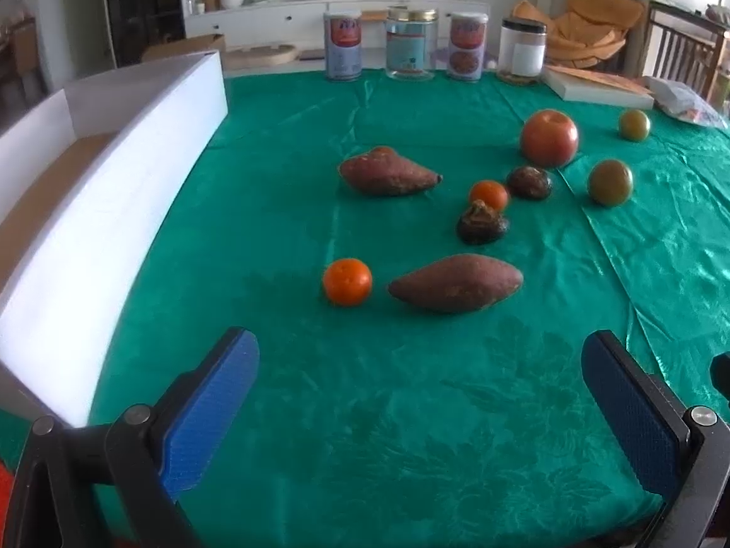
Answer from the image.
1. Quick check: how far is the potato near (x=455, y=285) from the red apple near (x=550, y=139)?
23.4cm.
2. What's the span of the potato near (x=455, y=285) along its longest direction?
8.9cm.
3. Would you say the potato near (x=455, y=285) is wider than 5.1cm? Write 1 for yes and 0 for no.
0
